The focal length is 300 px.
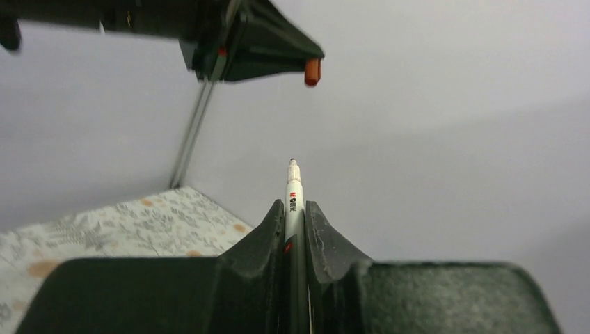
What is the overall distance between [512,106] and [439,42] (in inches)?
8.19

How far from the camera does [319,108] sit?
781 millimetres

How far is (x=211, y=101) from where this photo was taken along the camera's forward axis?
893 mm

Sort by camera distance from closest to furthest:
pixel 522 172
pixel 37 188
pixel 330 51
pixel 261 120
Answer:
pixel 37 188 → pixel 522 172 → pixel 330 51 → pixel 261 120

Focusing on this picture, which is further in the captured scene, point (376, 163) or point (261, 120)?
point (261, 120)

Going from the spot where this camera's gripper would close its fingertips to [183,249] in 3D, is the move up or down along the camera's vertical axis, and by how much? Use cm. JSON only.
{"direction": "down", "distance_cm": 16.3}

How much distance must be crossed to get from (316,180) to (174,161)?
0.45 m

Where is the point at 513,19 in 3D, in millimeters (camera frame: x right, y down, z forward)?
(445, -313, 615)

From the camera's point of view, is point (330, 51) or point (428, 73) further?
point (330, 51)

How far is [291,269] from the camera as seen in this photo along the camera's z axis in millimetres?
101

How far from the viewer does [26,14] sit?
0.532ft

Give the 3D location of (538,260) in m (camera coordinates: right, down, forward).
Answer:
(0.528, 0.198, 0.654)

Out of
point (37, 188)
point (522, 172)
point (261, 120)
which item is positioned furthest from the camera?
point (261, 120)

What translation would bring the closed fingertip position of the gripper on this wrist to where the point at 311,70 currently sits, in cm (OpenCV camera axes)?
(1.2, -9.9, 9.4)

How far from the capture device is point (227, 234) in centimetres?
81.7

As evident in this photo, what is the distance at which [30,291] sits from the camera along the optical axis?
45.7 centimetres

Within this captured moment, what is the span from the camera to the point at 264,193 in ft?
2.87

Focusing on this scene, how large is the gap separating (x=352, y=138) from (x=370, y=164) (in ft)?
0.26

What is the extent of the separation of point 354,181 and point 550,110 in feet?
1.43

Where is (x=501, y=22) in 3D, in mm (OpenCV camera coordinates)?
(427, -309, 621)

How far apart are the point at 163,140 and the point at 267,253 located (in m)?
0.86

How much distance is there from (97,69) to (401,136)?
0.67 m

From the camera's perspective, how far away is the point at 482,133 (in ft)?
2.17

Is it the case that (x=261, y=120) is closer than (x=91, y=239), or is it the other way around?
(x=91, y=239)

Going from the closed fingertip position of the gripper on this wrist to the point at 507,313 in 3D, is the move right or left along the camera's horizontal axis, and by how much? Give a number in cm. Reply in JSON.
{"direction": "right", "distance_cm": 2.2}

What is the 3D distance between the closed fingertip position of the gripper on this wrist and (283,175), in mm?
696

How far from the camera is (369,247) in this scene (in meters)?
0.79
